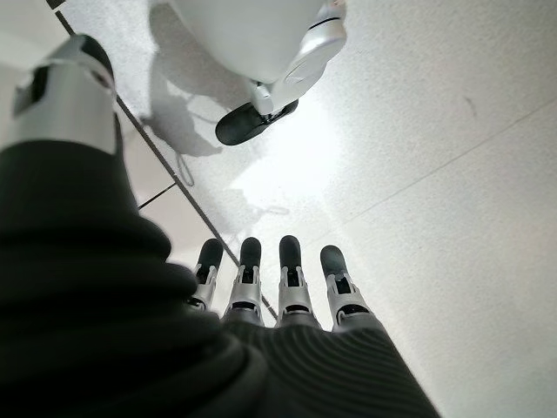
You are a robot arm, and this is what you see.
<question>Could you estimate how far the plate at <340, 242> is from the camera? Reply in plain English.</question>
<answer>I can't tell, because I don't see any plate.</answer>
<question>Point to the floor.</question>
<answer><435, 173></answer>
